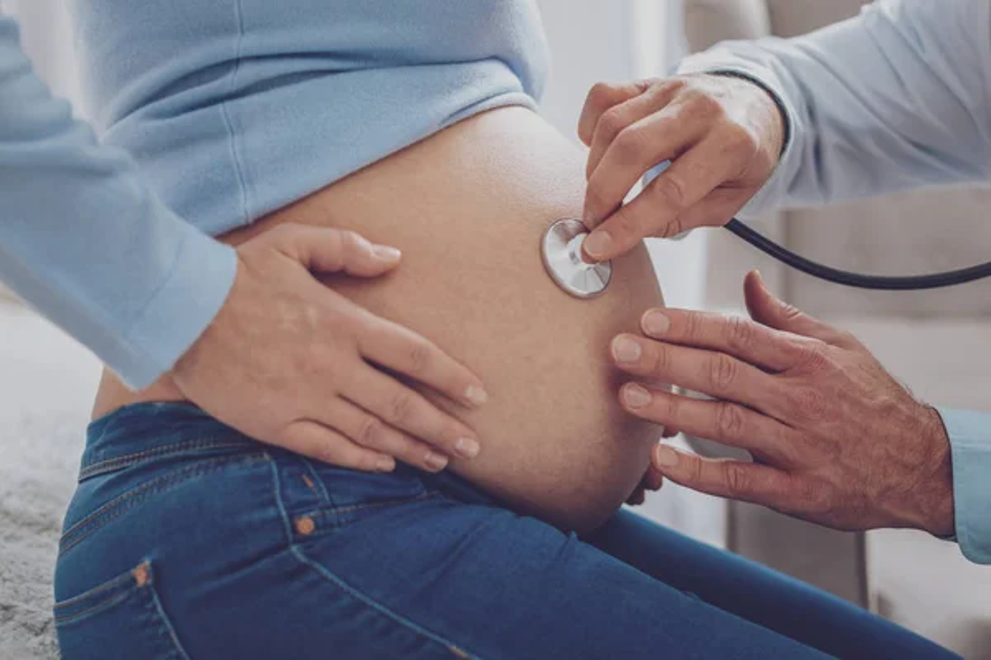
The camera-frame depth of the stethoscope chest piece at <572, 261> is 733 mm.
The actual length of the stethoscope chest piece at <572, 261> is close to 45 mm.
